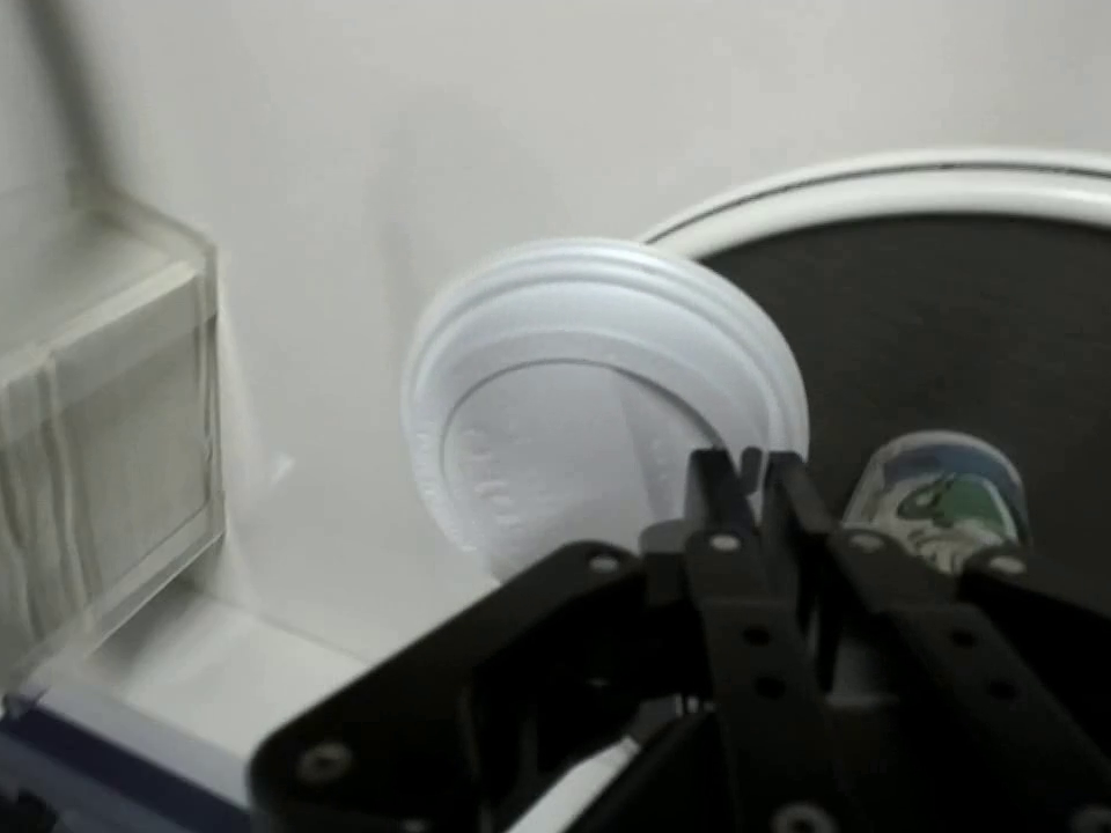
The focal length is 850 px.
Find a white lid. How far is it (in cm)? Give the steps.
Position in the image: (601, 362)
Endpoints: (418, 483), (750, 299)
Apparent size = sqrt((750 - 418)**2 + (483 - 299)**2) = 380 px
Physical size ~ 8.4 cm
Distance = focal length * physical size / apparent size = 850 * 8.4 / 380 = 18.8 cm
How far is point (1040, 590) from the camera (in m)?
0.11
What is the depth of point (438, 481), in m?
0.19
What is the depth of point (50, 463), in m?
0.44
